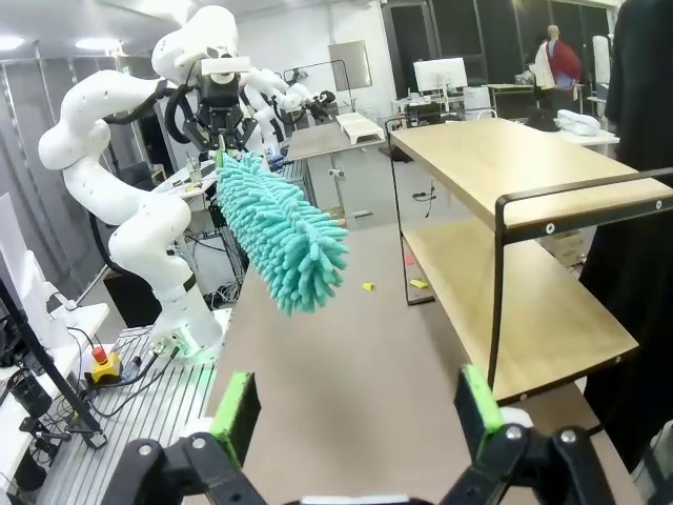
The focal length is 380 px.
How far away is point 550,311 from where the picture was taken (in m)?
0.396

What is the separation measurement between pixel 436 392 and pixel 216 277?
7.831 ft

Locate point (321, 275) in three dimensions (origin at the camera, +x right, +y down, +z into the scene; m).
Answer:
(-0.008, 0.010, 0.349)

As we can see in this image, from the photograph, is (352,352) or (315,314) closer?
(352,352)

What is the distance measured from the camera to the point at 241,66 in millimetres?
541

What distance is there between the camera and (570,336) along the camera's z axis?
14.01 inches

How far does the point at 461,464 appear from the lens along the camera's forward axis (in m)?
0.419

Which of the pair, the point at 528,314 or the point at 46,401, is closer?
the point at 528,314

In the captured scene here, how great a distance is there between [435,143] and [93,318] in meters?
1.153

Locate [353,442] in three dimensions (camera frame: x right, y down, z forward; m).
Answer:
(0.034, 0.249, 0.499)

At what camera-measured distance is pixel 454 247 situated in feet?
1.900

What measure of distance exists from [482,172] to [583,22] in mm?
6742

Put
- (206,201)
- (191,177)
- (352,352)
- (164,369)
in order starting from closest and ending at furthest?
1. (352,352)
2. (164,369)
3. (206,201)
4. (191,177)

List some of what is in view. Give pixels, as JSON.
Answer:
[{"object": "shelf", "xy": [515, 201]}]

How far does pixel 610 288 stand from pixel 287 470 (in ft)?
2.042

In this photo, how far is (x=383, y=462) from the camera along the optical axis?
1.501 ft

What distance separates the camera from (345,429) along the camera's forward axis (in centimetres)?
52.4

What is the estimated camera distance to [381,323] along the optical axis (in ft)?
2.370
